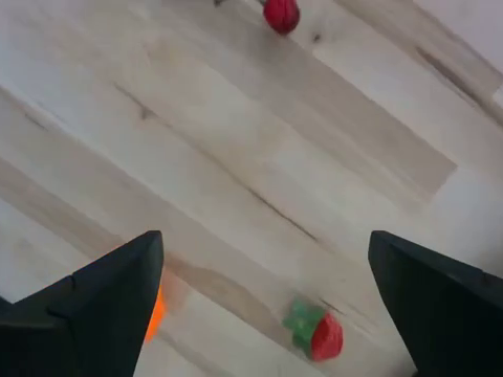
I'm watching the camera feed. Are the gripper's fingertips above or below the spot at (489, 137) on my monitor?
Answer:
below
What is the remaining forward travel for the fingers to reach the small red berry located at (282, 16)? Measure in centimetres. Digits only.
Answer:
12.1
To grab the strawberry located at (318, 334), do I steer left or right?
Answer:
right
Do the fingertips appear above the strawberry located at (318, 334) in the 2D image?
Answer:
yep
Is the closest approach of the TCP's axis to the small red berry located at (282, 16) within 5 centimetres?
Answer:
nope
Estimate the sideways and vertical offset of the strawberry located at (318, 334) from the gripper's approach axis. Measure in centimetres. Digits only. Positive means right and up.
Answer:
[3.8, -11.4]
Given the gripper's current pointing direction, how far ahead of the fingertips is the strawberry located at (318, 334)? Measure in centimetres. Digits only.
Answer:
8.0
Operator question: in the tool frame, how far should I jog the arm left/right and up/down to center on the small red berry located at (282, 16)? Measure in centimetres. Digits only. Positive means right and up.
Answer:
[1.1, 7.9]
